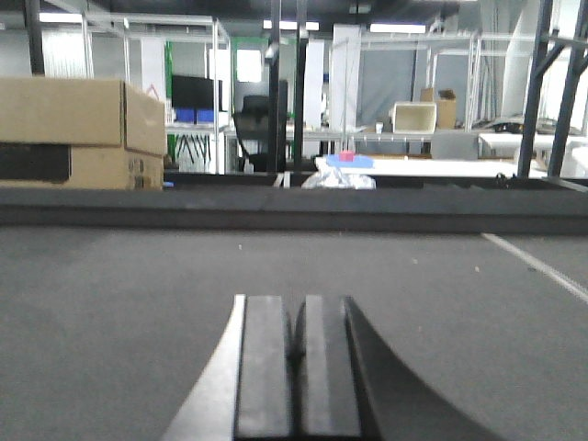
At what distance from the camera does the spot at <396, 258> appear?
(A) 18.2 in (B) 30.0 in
(B) 30.0 in
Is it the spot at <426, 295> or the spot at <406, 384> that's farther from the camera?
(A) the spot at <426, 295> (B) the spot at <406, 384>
(A) the spot at <426, 295>
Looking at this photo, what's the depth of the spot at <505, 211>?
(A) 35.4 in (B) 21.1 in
(A) 35.4 in
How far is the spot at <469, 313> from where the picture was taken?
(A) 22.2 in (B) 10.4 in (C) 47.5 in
(A) 22.2 in
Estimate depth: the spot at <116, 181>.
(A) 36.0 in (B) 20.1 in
(A) 36.0 in
